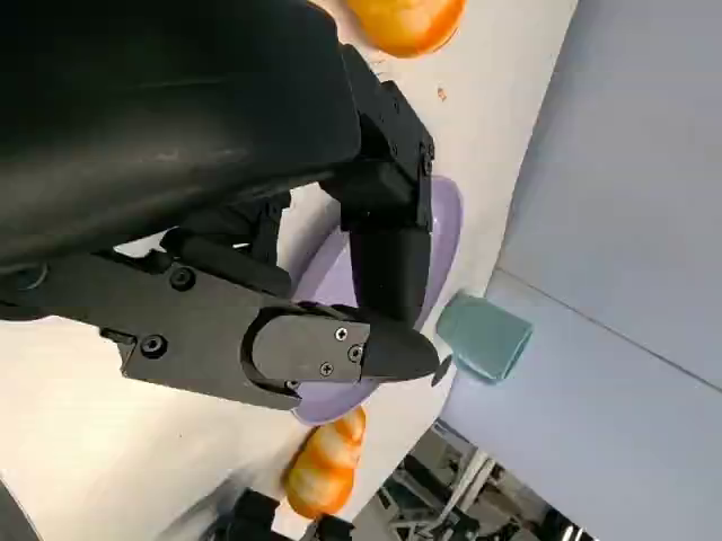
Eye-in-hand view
Query: Between the spot at 569,37 and the plate at pixel 440,225, which is at greater depth?
(A) the plate at pixel 440,225
(B) the spot at 569,37
Result: (B) the spot at 569,37
Query: Between the mug at pixel 484,336 and the spot at 457,408, which is at greater depth?
(A) the mug at pixel 484,336
(B) the spot at 457,408
Result: (B) the spot at 457,408
Query: Between the spot at 52,415 and the spot at 537,251, which is at greater depth?
(A) the spot at 537,251
(B) the spot at 52,415
Result: (A) the spot at 537,251
Query: Camera distance of the spot at 586,86?
(A) 93 cm
(B) 191 cm
(C) 22 cm
(D) 45 cm
Result: (D) 45 cm
Query: distance the mug at pixel 484,336 and the plate at pixel 440,225
(A) 14 cm
(B) 20 cm
Result: (B) 20 cm
Query: How far from the camera would you say the spot at 695,281 is?
(A) 25 cm
(B) 45 cm
Result: (B) 45 cm
Query: The spot at 602,109 is how far from the camera?
(A) 139 cm
(B) 45 cm
(C) 79 cm
(D) 246 cm
Result: (B) 45 cm
